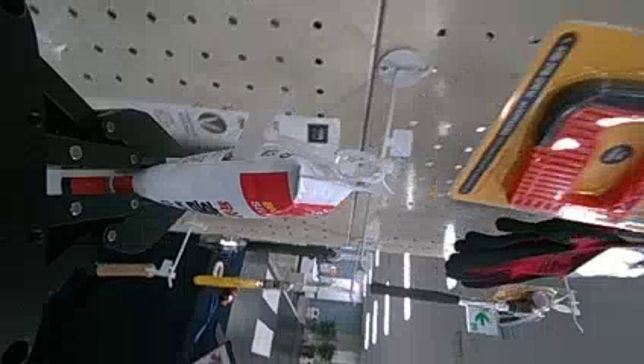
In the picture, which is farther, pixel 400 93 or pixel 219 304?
pixel 219 304

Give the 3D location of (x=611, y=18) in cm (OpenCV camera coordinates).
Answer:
(17.0, -9.9, 19.4)

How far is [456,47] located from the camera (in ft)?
0.723

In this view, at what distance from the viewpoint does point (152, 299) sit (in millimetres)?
1551

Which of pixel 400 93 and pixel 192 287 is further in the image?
pixel 192 287

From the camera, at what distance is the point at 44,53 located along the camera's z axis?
26.2 centimetres

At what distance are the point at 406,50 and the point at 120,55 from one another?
220 mm

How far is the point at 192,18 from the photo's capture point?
0.224 meters

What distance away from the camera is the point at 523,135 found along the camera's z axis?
0.177 metres

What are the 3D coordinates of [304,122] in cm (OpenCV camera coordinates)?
(-1.1, -3.6, 18.5)

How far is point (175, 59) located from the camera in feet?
0.840

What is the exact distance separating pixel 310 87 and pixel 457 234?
336 mm

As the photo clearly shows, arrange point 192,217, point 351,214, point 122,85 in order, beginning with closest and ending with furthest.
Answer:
1. point 122,85
2. point 351,214
3. point 192,217

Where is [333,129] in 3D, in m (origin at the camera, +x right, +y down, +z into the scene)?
(0.005, -0.032, 0.189)

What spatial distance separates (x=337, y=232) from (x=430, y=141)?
25.8 cm

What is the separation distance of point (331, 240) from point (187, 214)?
236mm

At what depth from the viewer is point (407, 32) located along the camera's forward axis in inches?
8.46

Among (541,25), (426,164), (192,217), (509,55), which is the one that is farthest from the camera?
(192,217)

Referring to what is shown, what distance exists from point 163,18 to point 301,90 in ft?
0.358

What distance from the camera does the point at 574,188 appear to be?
202 millimetres

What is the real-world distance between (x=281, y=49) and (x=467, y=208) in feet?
0.993

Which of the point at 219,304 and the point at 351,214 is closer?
the point at 351,214

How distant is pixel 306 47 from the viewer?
23.4 cm
